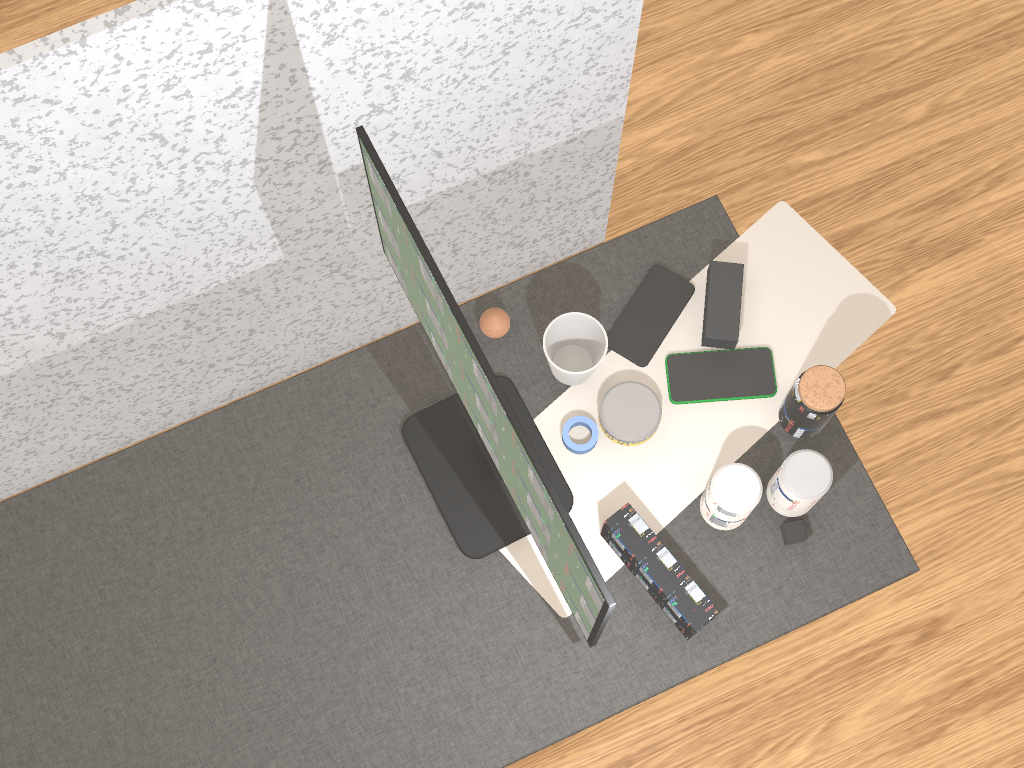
The distance from the camera to the box seen at x=658, y=571 is 185 cm.
The cube seen at x=793, y=532 lies at a distance from the can seen at x=799, y=483 of about 11 cm.
The camera sees point x=392, y=199 at a depth of 155 cm.
Of point x=953, y=70 and the can seen at x=799, y=483, the shallower in depth is the can seen at x=799, y=483.
